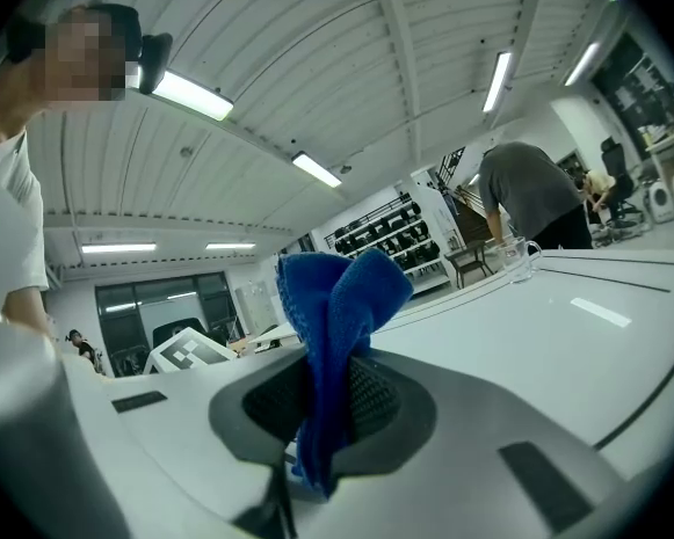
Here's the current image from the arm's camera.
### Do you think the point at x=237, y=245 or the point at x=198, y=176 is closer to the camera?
The point at x=198, y=176

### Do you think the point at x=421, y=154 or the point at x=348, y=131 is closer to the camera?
The point at x=348, y=131

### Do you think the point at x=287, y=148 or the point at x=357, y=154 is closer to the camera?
The point at x=287, y=148

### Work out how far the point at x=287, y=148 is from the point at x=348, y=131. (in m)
Approx. 0.9 metres

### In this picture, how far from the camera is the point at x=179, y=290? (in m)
Approx. 3.7 metres

